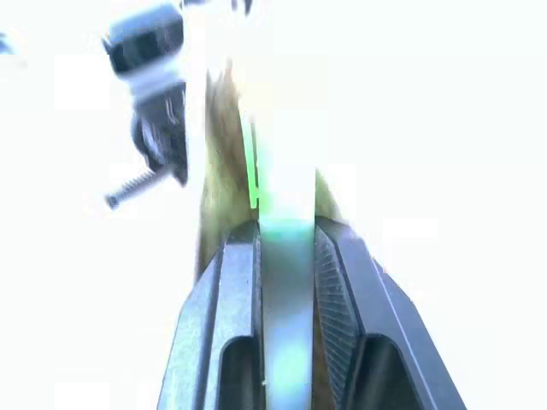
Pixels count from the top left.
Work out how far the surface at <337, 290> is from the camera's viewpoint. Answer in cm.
6.8 cm.
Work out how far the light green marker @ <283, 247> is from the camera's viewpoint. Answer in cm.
9.0 cm.
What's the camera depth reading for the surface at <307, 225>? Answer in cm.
8.9 cm.
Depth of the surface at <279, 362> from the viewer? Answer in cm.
10.2 cm.
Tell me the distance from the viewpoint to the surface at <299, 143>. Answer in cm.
8.5 cm.
